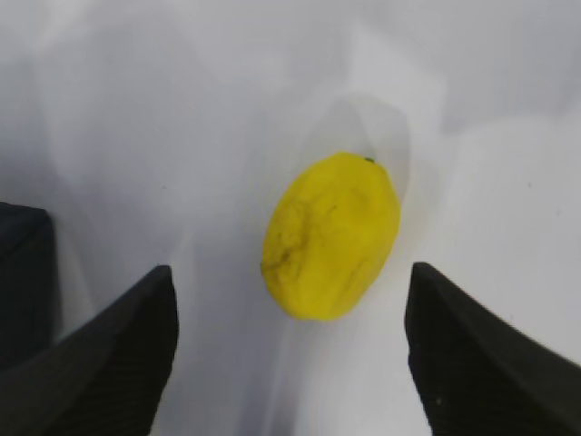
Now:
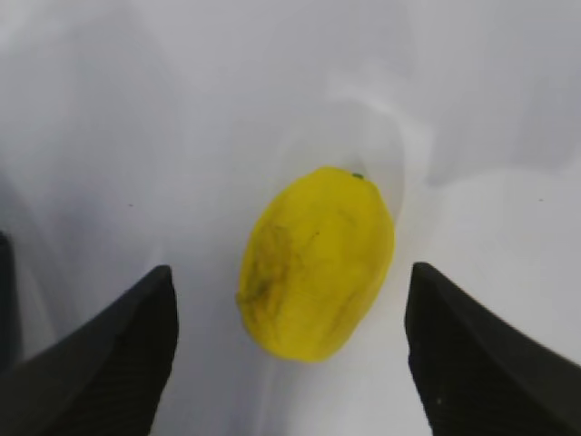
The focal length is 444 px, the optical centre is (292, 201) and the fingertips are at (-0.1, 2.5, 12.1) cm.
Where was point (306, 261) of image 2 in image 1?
[325, 230]
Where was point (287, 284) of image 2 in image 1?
[307, 251]
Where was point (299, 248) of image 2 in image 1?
[318, 220]
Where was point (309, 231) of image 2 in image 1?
[327, 205]
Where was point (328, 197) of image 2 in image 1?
[344, 178]
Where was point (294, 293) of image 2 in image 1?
[313, 258]
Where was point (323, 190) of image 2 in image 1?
[340, 172]
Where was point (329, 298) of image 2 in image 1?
[343, 263]
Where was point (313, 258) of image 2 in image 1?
[331, 228]
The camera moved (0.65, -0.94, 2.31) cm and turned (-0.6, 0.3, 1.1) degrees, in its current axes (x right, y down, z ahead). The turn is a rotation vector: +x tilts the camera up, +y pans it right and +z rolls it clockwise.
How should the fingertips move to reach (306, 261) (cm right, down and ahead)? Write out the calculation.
Match in image 1: (325, 230)
Lens distortion: small
Without the rotation = (325, 230) rotated by (0.6, -0.3, -1.1) degrees = (323, 225)
Parallax in y = 225 - 261 = -36 px
Pixels from centre = 225 - 201 = 24 px
Depth = (focal length * move down - pixels from centre * move ahead) / parallax = (444 * (-0.94) - 24 * 2.31) / (-36) = (-417.36 - 55.44) / (-36) = -472.8 / (-36) = 13.1 cm
Right of the camera = (x - centre x) * depth / focal length = (306 - 292) * 13.1 / 444 = 0.4 cm
Down from the camera = (y - centre y) * depth / focal length = (261 - 201) * 13.1 / 444 = 1.8 cm
From the fingertips = (right, down, depth) - fingertips = (0.4, 1.8, 13.1) - (-0.1, 2.5, 12.1) = (0.5, -0.7, 1.0) cm
Would the fingertips close on that exact spot? maybe
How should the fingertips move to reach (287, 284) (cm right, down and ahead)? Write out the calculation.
Match in image 1: (307, 251)
Lens distortion: small
Without the rotation = (307, 251) rotated by (0.6, -0.3, -1.1) degrees = (306, 246)
Parallax in y = 246 - 284 = -38 px
Pixels from centre = 246 - 201 = 45 px
Depth = (focal length * move down - pixels from centre * move ahead) / parallax = (444 * (-0.94) - 45 * 2.31) / (-38) = (-417.36 - 103.95) / (-38) = -521.31 / (-38) = 13.7 cm
Right of the camera = (x - centre x) * depth / focal length = (287 - 292) * 13.7 / 444 = -0.2 cm
Down from the camera = (y - centre y) * depth / focal length = (284 - 201) * 13.7 / 444 = 2.6 cm
From the fingertips = (right, down, depth) - fingertips = (-0.2, 2.6, 13.7) - (-0.1, 2.5, 12.1) = (-0.1, 0.1, 1.6) cm
Would the fingertips close on that exact spot? maybe
